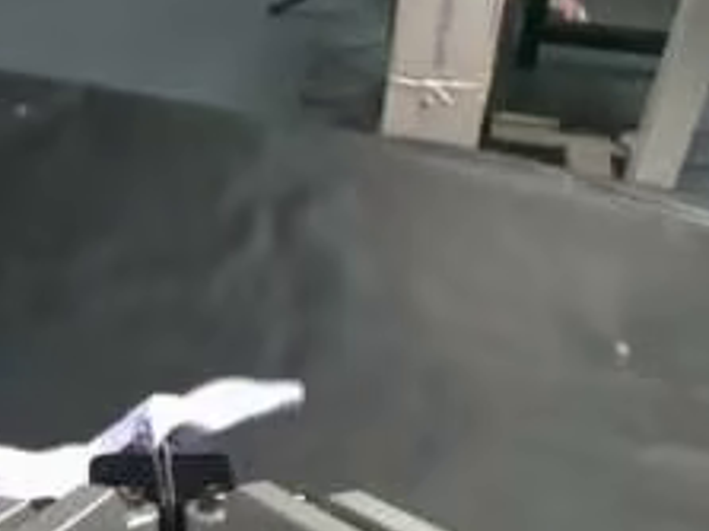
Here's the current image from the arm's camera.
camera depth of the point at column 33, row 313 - 38.7 centimetres
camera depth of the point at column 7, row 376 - 36.1 centimetres
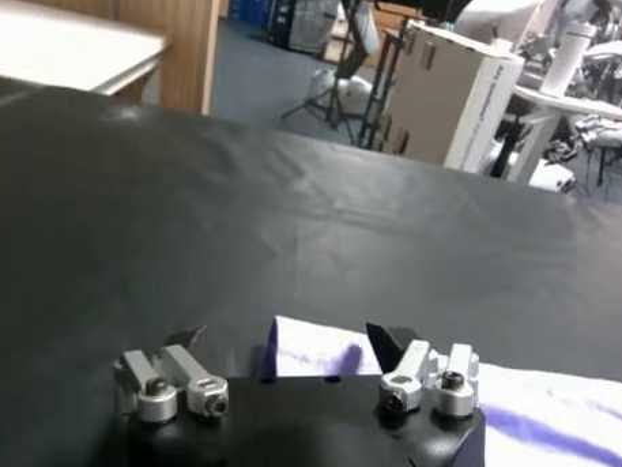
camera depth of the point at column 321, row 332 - 26.6 centimetres
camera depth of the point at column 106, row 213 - 32.2 centimetres
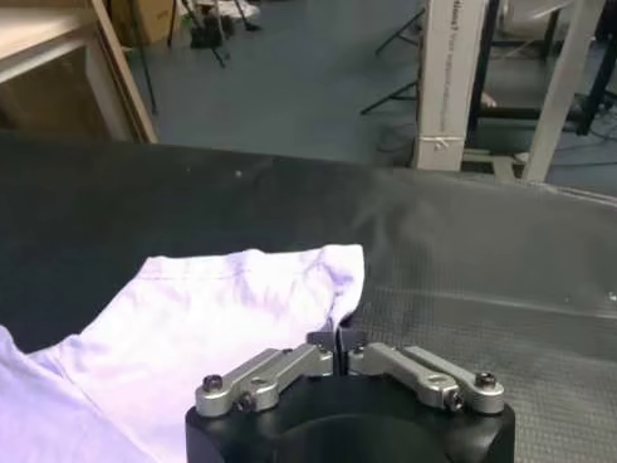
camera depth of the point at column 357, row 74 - 271.3 centimetres
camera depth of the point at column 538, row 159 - 120.5 centimetres
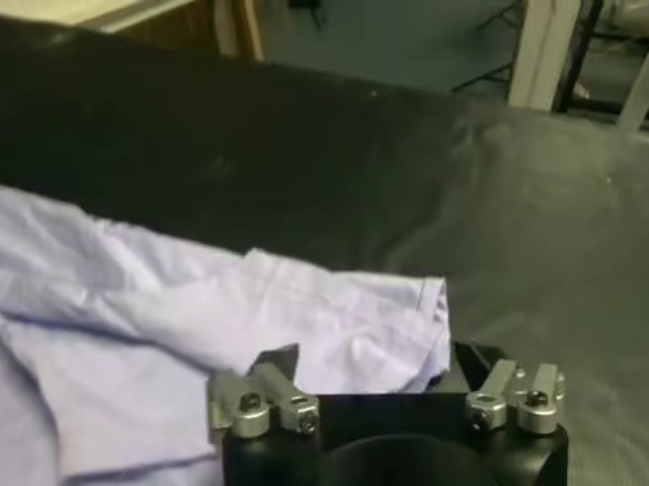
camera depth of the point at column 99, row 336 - 29.3 centimetres
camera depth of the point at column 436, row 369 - 26.4 centimetres
